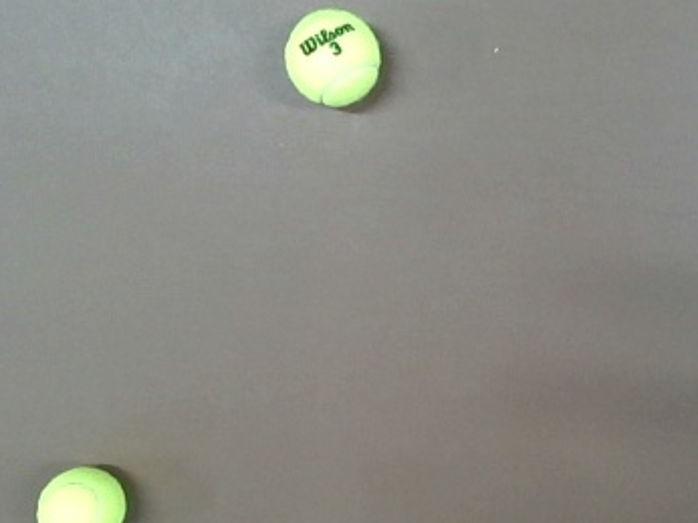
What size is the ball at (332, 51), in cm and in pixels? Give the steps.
Real size ≈ 6.7 cm
Edges: (332, 9), (332, 106)
Size in the image = 106 − 9 = 97 px
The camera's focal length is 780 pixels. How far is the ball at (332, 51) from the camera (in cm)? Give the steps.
Depth = focal length × real size ÷ size in the image = 780 × 6.7 ÷ 97 = 53.9 cm
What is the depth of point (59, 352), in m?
0.66
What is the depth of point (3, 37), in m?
0.61
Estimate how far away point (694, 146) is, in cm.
62.1
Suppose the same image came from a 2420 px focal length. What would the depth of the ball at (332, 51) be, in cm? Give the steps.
Depth = focal length × real size ÷ size in the image = 2420 × 6.7 ÷ 97 = 167.2 cm
